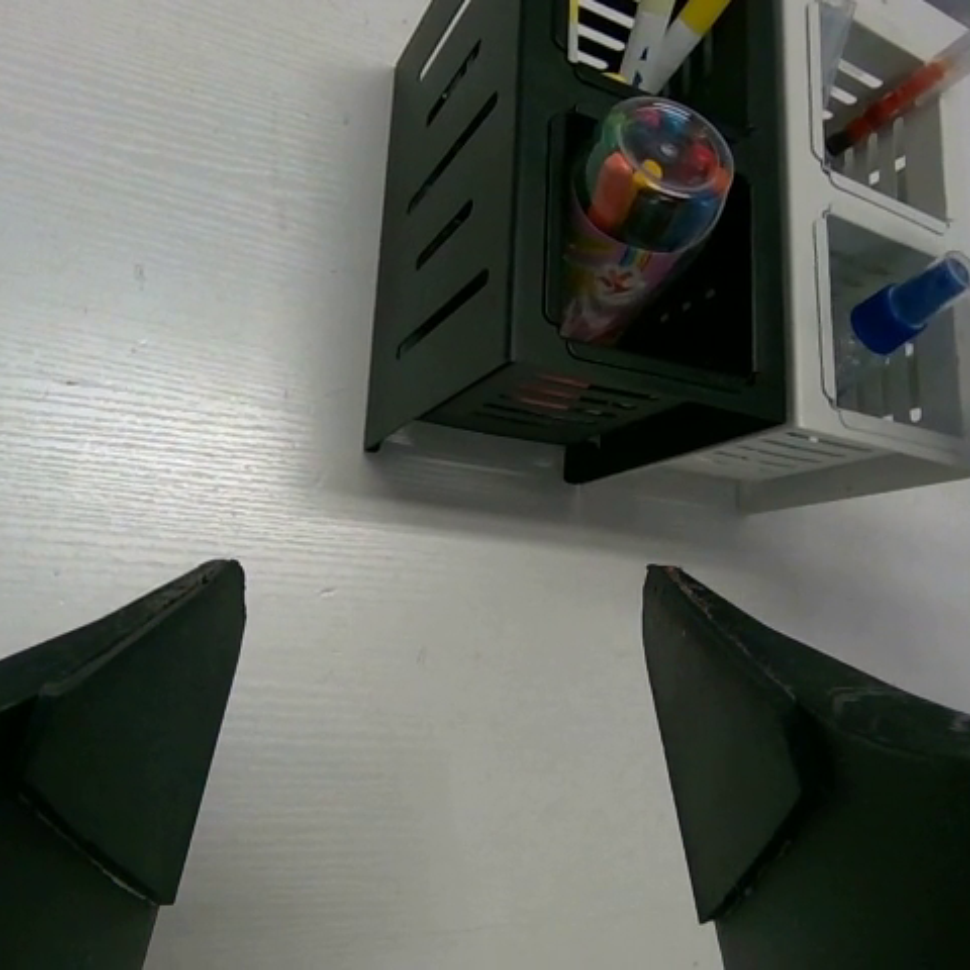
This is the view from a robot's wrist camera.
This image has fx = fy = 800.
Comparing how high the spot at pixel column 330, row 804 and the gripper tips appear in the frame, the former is lower.
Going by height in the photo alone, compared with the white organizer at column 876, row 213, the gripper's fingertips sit lower.
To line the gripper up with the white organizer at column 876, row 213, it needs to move 161 millimeters to the right.
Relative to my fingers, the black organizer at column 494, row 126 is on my right.
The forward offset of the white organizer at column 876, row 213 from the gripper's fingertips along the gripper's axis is 195 millimeters.
